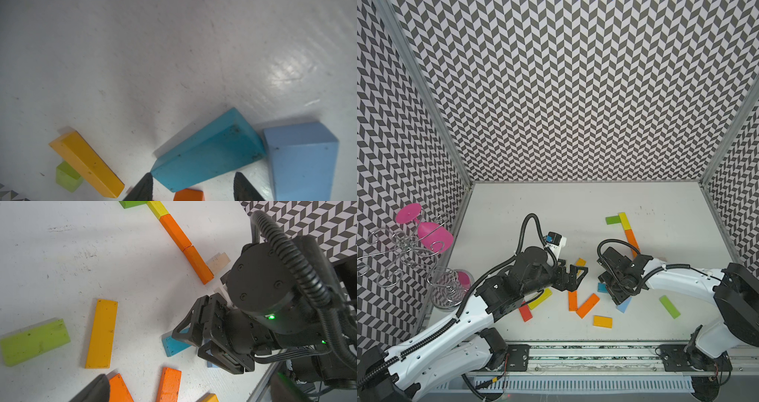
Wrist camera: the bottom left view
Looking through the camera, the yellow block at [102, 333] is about 24 centimeters away.
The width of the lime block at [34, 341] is 3 centimeters.
